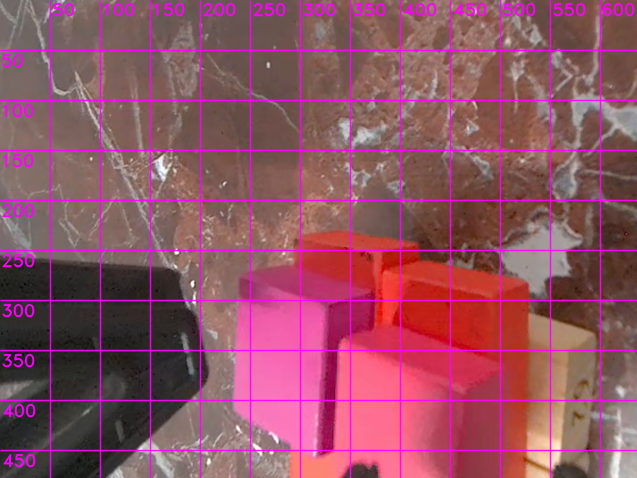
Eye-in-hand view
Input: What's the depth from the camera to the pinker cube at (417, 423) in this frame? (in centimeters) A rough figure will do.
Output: 11 centimeters.
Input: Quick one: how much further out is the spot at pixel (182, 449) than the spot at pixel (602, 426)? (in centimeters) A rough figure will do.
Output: 14 centimeters.
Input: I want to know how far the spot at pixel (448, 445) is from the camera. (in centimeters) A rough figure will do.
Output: 10 centimeters.
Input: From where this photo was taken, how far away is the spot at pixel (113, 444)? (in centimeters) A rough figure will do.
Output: 13 centimeters.
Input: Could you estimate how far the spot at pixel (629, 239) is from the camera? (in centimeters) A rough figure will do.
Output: 12 centimeters.
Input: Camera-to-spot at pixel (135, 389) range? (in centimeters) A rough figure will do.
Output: 13 centimeters.
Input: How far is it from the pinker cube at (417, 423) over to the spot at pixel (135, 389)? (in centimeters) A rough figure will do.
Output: 5 centimeters.
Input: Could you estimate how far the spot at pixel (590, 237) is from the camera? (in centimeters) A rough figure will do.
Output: 13 centimeters.
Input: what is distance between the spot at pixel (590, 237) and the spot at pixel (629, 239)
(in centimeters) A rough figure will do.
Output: 1 centimeter.
